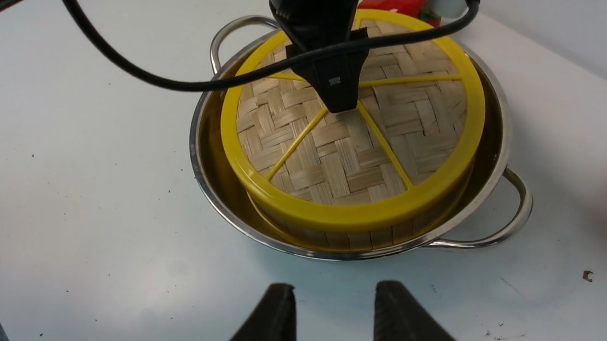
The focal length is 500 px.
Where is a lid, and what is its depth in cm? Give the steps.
Location: (349, 170)
Opposite edges: (236, 174), (483, 111)
Size in pixels = √((483 - 236)² + (174 - 111)²) = 255 px
Physical size ≈ 20.8 cm
Depth = focal length · physical size / size in pixels = 500 · 20.8 / 255 = 40.8 cm
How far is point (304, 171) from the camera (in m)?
0.402
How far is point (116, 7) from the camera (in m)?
0.706
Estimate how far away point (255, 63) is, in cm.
47.4
